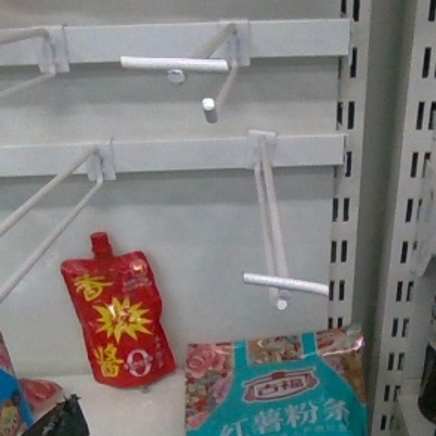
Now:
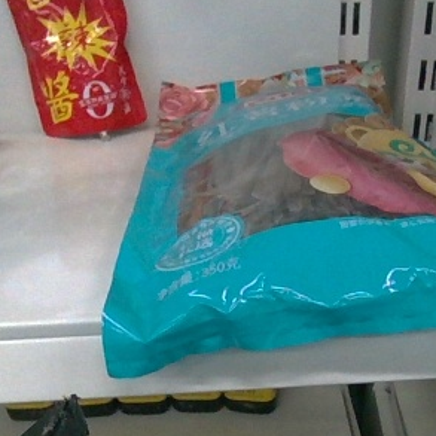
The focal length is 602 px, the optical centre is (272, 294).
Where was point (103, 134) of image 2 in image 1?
[142, 387]
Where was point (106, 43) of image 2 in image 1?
[145, 321]
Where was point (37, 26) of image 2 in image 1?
[92, 311]
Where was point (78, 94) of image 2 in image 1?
[123, 360]
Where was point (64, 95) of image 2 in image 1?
[112, 360]
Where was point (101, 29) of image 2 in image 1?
[141, 310]
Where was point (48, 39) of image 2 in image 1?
[100, 320]
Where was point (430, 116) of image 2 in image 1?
[401, 351]
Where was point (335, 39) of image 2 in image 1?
[325, 303]
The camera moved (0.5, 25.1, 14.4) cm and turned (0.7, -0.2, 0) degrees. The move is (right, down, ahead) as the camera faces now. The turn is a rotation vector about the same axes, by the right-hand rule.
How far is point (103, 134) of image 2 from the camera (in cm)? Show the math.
Match in image 1: (142, 387)
Lens distortion: small
With the camera's turn undone = (142, 387) rotated by (-0.7, 0.2, 0) degrees = (144, 394)
Disparity in y = 394 - 134 = 260 px
Pixels from centre = 394 - 294 = 100 px
Depth = (focal length * move down - pixels from centre * move ahead) / disparity = (602 * 25.1 - 100 * 14.4) / 260 = (15110.2 - 1440) / 260 = 13670.2 / 260 = 52.6 cm
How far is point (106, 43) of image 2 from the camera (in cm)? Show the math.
Match in image 1: (145, 321)
Lens distortion: small
With the camera's turn undone = (145, 321) rotated by (-0.7, 0.2, 0) degrees = (147, 328)
Disparity in y = 328 - 43 = 285 px
Pixels from centre = 328 - 294 = 34 px
Depth = (focal length * move down - pixels from centre * move ahead) / disparity = (602 * 25.1 - 34 * 14.4) / 285 = (15110.2 - 489.6) / 285 = 14620.6 / 285 = 51.3 cm
